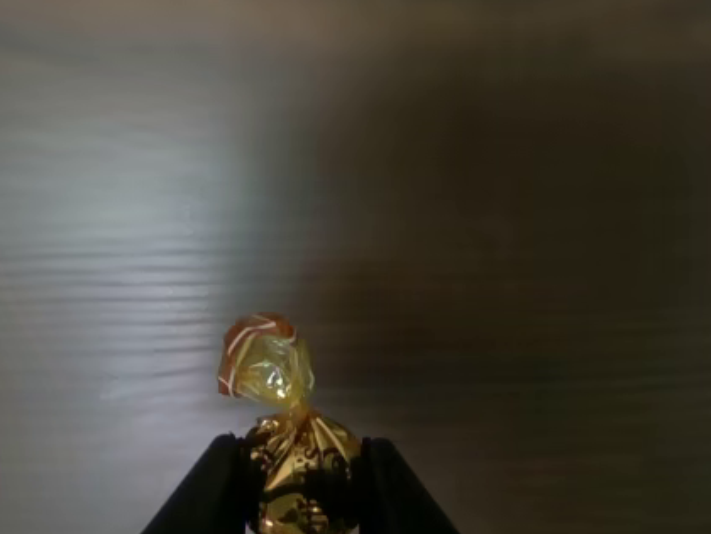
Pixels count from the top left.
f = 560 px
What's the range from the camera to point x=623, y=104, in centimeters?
14.6 centimeters
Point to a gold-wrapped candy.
x=280, y=404
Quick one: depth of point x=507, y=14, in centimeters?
14.0 centimeters
